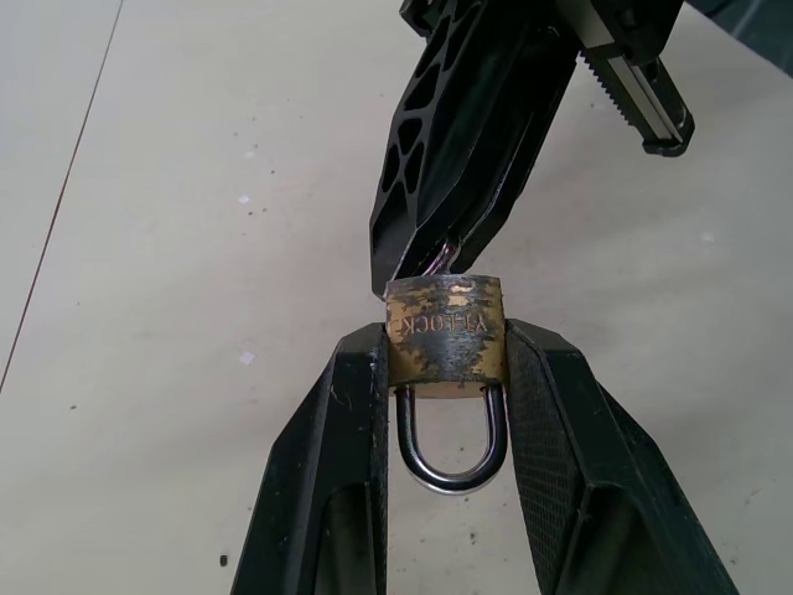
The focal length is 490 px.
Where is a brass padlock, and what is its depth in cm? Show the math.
Position in the image: (444, 319)
Opposite edges: (443, 274), (452, 493)
Span in pixels = √((452 − 443)² + (493 − 274)²) = 219 px
Real span ≈ 4.0 cm
Distance from the camera = focal length × real span / span in pixels = 490 × 4.0 / 219 = 8.9 cm
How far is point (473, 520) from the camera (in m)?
0.145
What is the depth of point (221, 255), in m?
0.219
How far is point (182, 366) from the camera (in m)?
0.188
